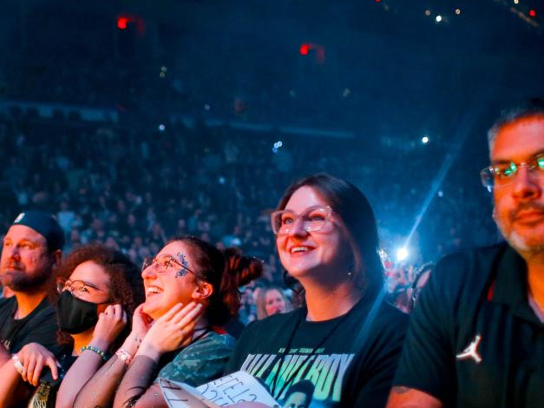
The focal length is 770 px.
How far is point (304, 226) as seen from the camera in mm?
2738

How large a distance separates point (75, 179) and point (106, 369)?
45.0 ft

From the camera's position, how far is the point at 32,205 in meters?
14.2

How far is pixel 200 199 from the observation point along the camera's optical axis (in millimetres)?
17361

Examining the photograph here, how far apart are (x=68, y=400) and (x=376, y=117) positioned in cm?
2447

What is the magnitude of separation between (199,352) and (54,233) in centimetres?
188

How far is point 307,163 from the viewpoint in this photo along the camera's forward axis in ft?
70.7

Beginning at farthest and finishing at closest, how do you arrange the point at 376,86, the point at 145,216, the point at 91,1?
1. the point at 376,86
2. the point at 91,1
3. the point at 145,216

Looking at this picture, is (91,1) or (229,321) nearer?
(229,321)

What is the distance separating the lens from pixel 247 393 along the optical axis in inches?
85.5

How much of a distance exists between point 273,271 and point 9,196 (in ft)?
16.7

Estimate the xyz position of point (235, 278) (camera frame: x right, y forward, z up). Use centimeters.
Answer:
(-15, 315, -30)

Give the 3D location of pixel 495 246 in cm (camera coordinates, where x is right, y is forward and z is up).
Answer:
(61, 212, -11)

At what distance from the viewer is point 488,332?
191 centimetres

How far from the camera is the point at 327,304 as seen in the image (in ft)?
8.84

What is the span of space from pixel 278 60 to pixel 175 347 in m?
24.9

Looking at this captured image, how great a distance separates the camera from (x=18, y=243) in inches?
167

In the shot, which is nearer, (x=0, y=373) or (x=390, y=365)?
(x=390, y=365)

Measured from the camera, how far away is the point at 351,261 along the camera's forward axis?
2.74 meters

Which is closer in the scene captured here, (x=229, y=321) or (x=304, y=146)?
(x=229, y=321)

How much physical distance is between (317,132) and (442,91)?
767 cm

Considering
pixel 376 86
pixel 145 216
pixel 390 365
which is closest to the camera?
pixel 390 365

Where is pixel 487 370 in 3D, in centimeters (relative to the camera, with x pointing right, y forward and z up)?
(52, 187, -40)
